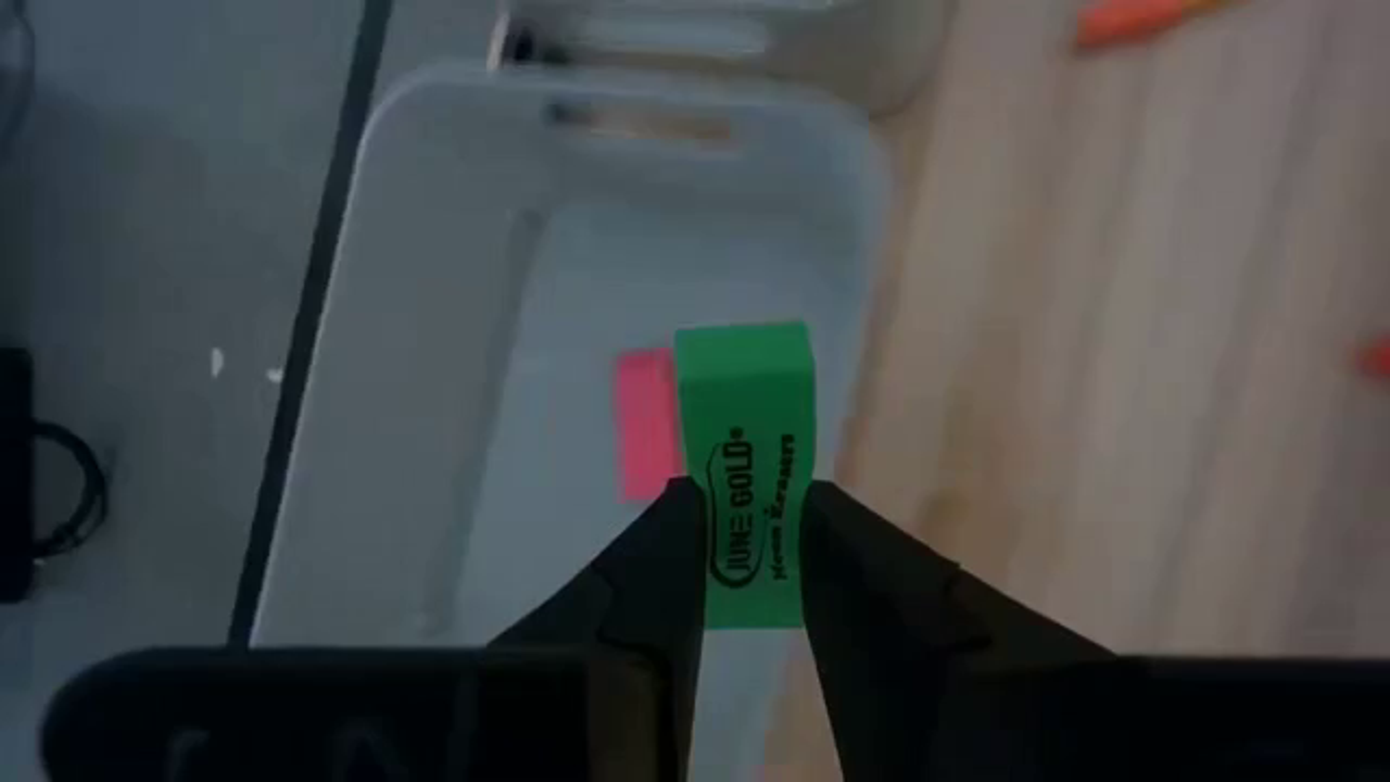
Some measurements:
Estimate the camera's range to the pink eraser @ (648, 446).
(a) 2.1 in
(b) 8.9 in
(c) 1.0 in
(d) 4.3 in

(b) 8.9 in

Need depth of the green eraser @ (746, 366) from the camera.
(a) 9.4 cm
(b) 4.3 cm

(a) 9.4 cm

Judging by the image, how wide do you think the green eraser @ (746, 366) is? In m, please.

0.016 m.

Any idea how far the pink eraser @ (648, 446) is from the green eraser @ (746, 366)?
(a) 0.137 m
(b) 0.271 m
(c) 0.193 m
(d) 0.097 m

(a) 0.137 m

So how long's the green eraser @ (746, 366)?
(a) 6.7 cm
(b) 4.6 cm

(b) 4.6 cm

